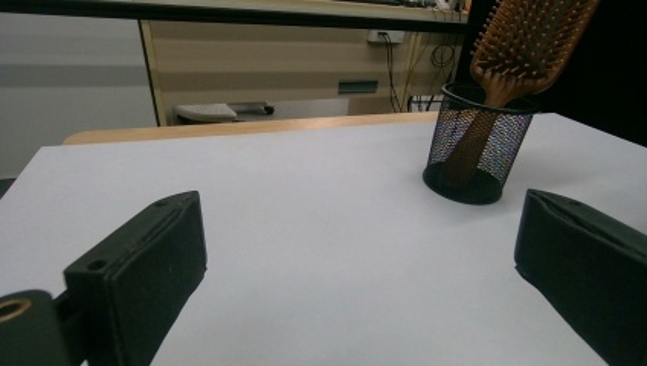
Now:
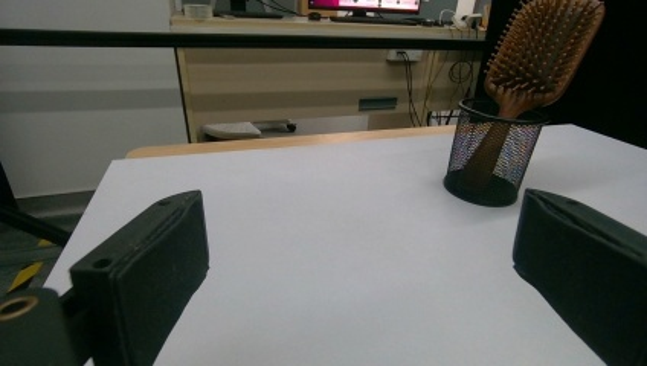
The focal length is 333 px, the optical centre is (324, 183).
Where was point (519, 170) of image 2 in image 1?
[505, 164]
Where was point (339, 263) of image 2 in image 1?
[301, 274]
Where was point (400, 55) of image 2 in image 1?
[382, 37]
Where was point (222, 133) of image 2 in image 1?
[195, 115]
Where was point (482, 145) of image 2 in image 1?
[467, 136]
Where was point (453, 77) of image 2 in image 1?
[435, 60]
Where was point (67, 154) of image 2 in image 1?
[20, 135]
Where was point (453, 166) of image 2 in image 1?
[434, 159]
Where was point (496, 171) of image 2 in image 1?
[481, 165]
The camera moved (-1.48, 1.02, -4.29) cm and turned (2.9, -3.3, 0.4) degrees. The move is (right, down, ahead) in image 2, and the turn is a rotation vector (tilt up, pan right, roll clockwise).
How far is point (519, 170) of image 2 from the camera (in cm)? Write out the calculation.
In image 1: (505, 164)
Lens distortion: small
Without the rotation = (505, 164) rotated by (-2.9, 3.3, -0.4) degrees = (530, 179)
Disparity in x = 530 − 519 = 11 px
Pixels from centre = 530 − 324 = 206 px
Depth = (focal length × move right − pixels from centre × move ahead) / disparity = (333 × (-1.48) − 206 × (-4.29)) / 11 = (-492.84 − (-883.74)) / 11 = 390.9 / 11 = 35.5 cm
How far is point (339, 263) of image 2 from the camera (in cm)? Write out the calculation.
In image 1: (301, 274)
Lens distortion: small
Without the rotation = (301, 274) rotated by (-2.9, 3.3, -0.4) degrees = (321, 292)
Disparity in y = 292 − 263 = 29 px
Pixels from centre = 292 − 183 = 109 px
Depth = (focal length × move down − pixels from centre × move ahead) / disparity = (333 × 1.02 − 109 × (-4.29)) / 29 = (339.66 − (-467.61)) / 29 = 807.27 / 29 = 27.8 cm
